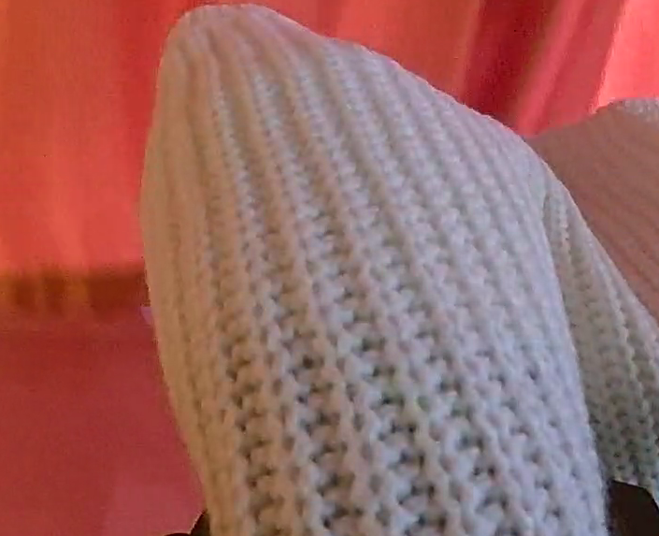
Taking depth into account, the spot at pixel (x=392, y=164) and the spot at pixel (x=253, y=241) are 2.9 centimetres apart.
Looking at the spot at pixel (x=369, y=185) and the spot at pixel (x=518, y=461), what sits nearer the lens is the spot at pixel (x=518, y=461).
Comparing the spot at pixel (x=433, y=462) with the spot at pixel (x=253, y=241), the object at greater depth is the spot at pixel (x=253, y=241).
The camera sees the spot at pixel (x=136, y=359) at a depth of 58.4 centimetres.
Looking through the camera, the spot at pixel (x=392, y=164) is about 10.3 centimetres away.
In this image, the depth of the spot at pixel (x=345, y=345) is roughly 8.4 centimetres.
